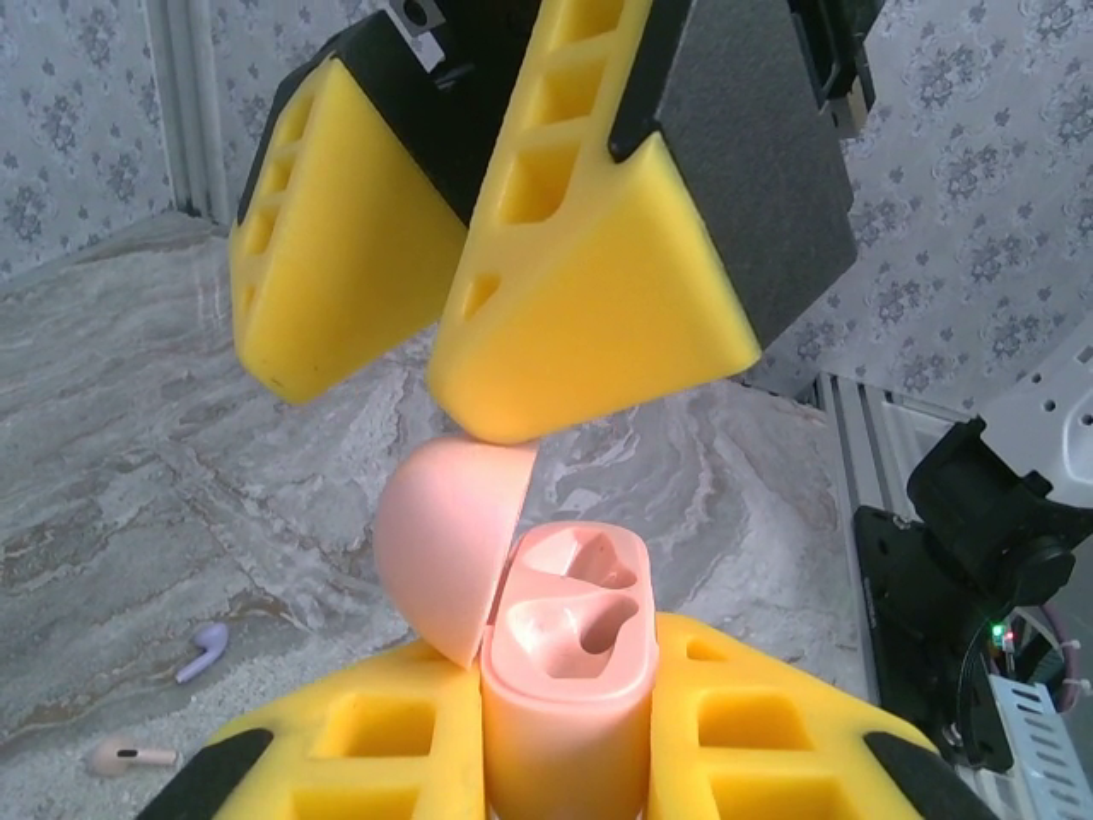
Prompt: After mirroring the image left-to-right, which would appear higher, the pale pink earbud @ 135,754 or the hinged lid?
Response: the hinged lid

Prompt: Under the convention that brightness falls off with distance from the lens in a depth image, which object shows up more dimly, the hinged lid or the pale pink earbud @ 135,754?
Response: the pale pink earbud

Prompt: Suppose the picture is rotated 270 degrees clockwise. Is the pale pink earbud @ 135,754 then in the bottom or top half?
Response: bottom

Prompt: If a fog effect that thickens with distance were added to this image, which of the purple earbud @ 202,651 or the hinged lid would stay more clearly visible?
Response: the hinged lid

Prompt: From the camera's view, which side of the purple earbud @ 202,651 should I push, right or left, to slide it away from the hinged lid?
Response: right

Prompt: From the camera's view, is the claim 'the pale pink earbud @ 135,754 is not left of the hinged lid' mistaken?
Response: yes

